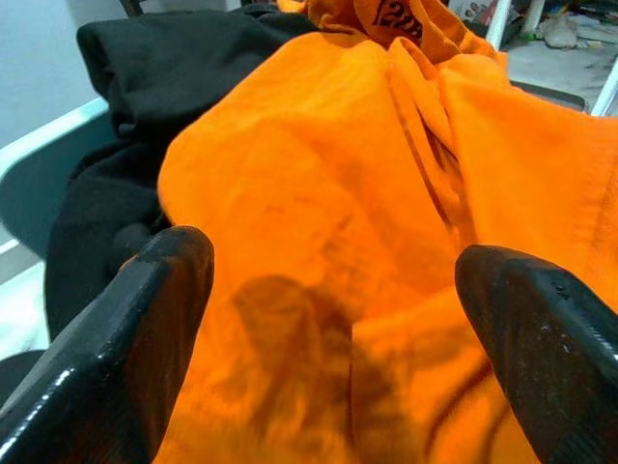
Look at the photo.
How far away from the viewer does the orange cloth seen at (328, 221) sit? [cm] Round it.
Looks like 14 cm.

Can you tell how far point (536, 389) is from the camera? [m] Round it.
The camera is 0.07 m from point (536, 389).

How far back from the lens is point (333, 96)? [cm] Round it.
18 cm.

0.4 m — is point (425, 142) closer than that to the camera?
Yes

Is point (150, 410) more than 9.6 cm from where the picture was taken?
No

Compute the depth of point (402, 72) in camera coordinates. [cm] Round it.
It's about 19 cm away.

